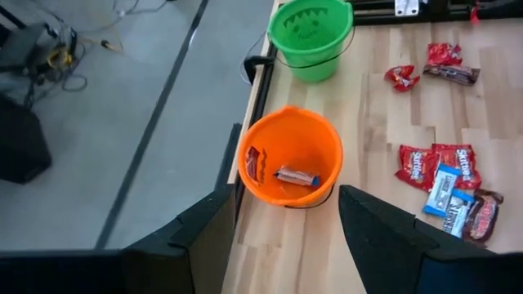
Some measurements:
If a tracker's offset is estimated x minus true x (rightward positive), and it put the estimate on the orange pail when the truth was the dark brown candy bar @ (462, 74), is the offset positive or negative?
negative
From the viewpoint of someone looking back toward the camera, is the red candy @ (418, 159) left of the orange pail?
yes
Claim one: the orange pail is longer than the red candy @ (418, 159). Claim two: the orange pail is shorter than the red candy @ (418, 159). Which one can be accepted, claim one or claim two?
claim one
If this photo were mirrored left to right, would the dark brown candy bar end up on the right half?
no
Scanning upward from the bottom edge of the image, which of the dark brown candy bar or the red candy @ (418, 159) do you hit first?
the red candy
